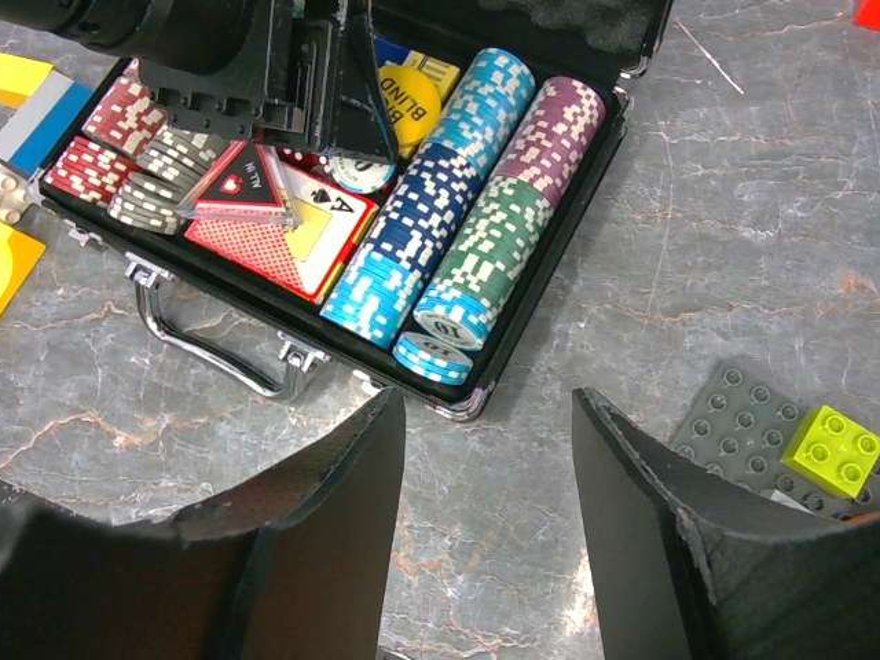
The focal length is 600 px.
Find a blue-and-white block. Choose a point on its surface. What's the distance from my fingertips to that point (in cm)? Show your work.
Where the fingertips would meet: pixel (488, 400), depth ≈ 14.9 cm
Blue-and-white block: pixel (40, 123), depth ≈ 35.6 cm
Forward = object depth - fingertip depth = 35.6 - 14.9 = 20.7 cm
Right of the fingertips ≈ -27.3 cm
Down from the fingertips ≈ -14.4 cm
Straight-line distance = √(forward² + right² + down²) = √(20.7² + (-27.3)² + (-14.4)²) = 37.2 cm
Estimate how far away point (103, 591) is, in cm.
3.9
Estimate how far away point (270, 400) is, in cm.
33.2
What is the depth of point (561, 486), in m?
0.310
